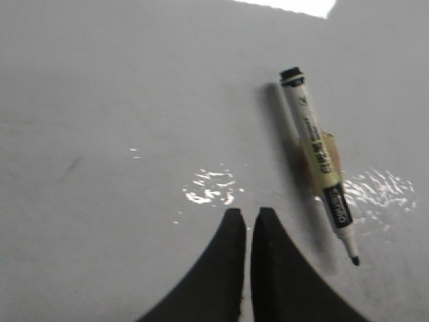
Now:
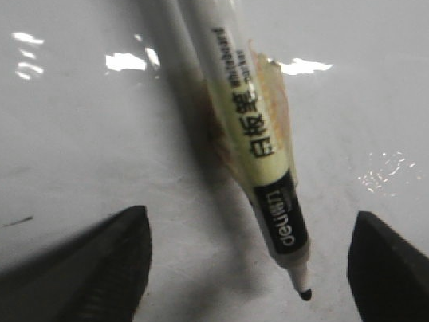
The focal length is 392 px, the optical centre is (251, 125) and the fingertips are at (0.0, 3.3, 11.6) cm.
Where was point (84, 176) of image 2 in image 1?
[248, 183]
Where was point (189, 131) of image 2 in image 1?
[292, 168]
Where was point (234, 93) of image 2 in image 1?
[312, 143]
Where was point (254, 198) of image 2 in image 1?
[323, 195]
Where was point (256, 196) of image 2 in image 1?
[324, 193]
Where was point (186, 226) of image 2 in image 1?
[291, 218]
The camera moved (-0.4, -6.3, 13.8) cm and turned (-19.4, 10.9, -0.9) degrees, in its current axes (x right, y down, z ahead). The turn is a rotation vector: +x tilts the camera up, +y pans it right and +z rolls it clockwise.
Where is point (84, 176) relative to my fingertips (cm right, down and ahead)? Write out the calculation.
Match in image 1: (248, 183)
Lens distortion: small
Without the rotation = (248, 183) rotated by (19.4, -10.9, 0.9) degrees = (171, 48)
Shift in y = 48 − 176 = -128 px
Pixels from centre = 48 − 125 = -77 px
Depth = (focal length × move down − pixels from centre × move ahead) / shift = (392 × (-6.3) − (-77) × 13.8) / (-128) = (-2469.6 − (-1062.6)) / (-128) = -1407 / (-128) = 11.0 cm
Right of the camera = (x − centre x) × depth / focal length = (84 − 251) × 11.0 / 392 = -4.7 cm
Down from the camera = (y − centre y) × depth / focal length = (176 − 125) × 11.0 / 392 = 1.4 cm
Offset = (right, down, depth) − fingertips = (-4.7, 1.4, 11.0) − (0.0, 3.3, 11.6) = (-4.7, -1.9, -0.6) cm
Is that point where the fingertips would close? maybe
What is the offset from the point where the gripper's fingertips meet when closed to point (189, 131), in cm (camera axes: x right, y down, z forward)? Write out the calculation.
Match in image 1: (292, 168)
Lens distortion: small
Without the rotation = (292, 168) rotated by (19.4, -10.9, 0.9) degrees = (217, 33)
Shift in y = 33 − 131 = -98 px
Pixels from centre = 33 − 125 = -92 px
Depth = (focal length × move down − pixels from centre × move ahead) / shift = (392 × (-6.3) − (-92) × 13.8) / (-98) = (-2469.6 − (-1269.6)) / (-98) = -1200 / (-98) = 12.2 cm
Right of the camera = (x − centre x) × depth / focal length = (189 − 251) × 12.2 / 392 = -1.9 cm
Down from the camera = (y − centre y) × depth / focal length = (131 − 125) × 12.2 / 392 = 0.2 cm
Offset = (right, down, depth) − fingertips = (-1.9, 0.2, 12.2) − (0.0, 3.3, 11.6) = (-1.9, -3.1, 0.6) cm
Is that point where the fingertips would close? no
